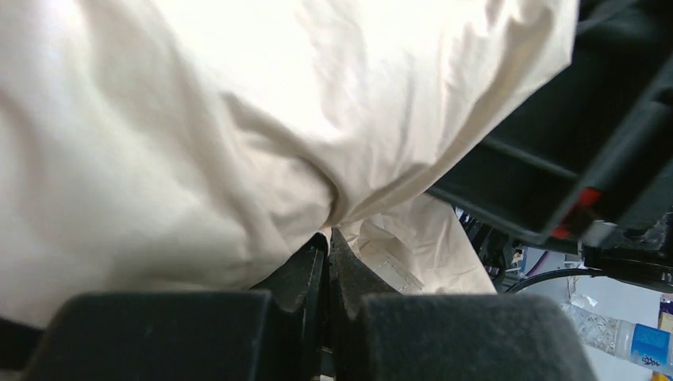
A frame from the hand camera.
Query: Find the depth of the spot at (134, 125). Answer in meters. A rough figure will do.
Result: 0.09 meters
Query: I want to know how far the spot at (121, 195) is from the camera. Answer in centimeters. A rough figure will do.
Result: 9 centimeters
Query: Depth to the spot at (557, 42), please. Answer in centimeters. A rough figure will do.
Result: 9 centimeters
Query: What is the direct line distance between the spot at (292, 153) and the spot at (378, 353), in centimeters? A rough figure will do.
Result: 8 centimeters
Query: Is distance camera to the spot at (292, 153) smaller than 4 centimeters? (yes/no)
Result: no
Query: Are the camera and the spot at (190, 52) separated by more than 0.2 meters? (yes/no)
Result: no
